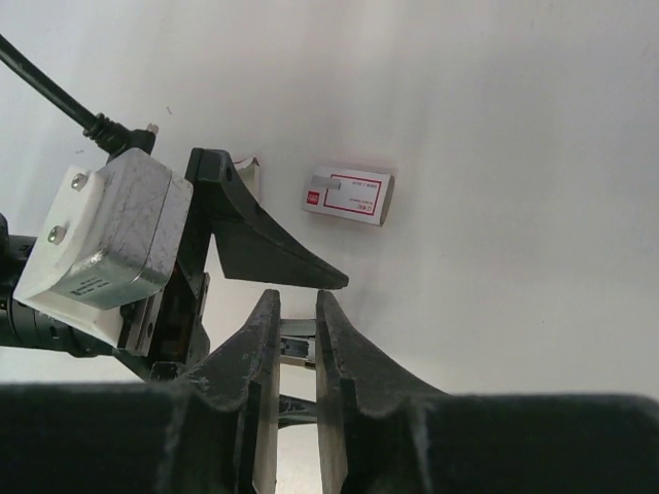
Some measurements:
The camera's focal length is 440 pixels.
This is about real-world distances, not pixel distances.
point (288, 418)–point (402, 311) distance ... 12.8 centimetres
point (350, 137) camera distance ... 36.8 centimetres
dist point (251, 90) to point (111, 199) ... 32.9 centimetres
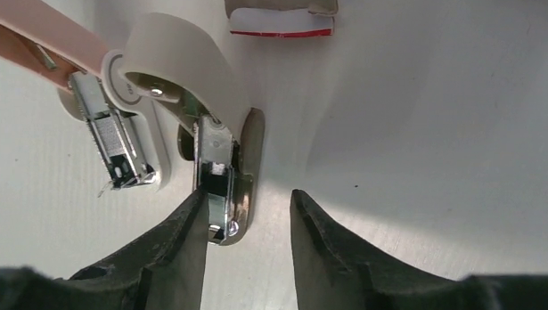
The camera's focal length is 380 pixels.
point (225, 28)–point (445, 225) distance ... 11.6 centimetres
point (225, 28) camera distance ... 15.1 centimetres
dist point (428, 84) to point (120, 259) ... 11.5 centimetres
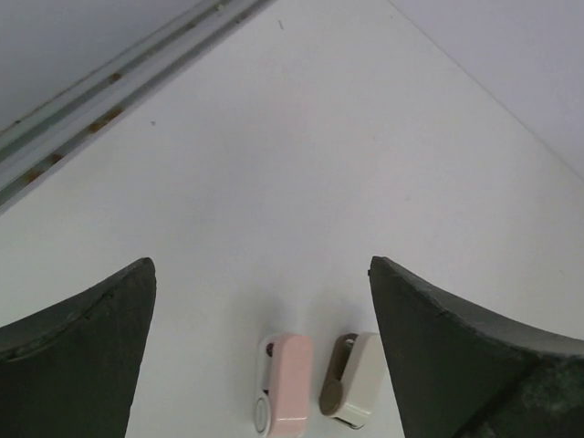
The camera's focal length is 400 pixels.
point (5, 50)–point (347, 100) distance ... 30.2 centimetres
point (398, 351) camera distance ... 12.1 centimetres
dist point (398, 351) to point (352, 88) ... 36.2 centimetres
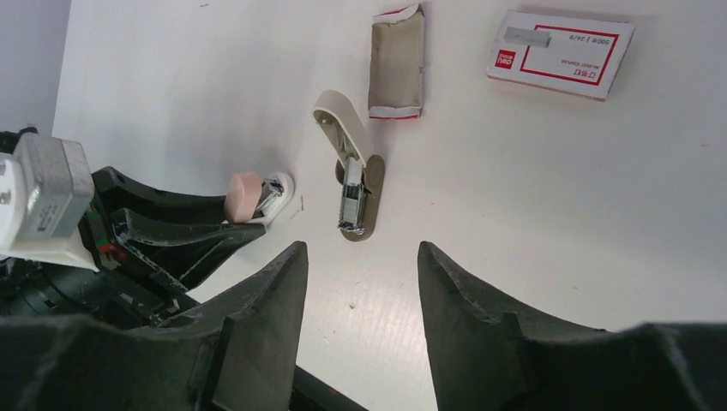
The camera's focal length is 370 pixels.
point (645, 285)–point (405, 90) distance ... 18.7 centimetres
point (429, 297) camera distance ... 11.8 centimetres
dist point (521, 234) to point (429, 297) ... 13.1 centimetres
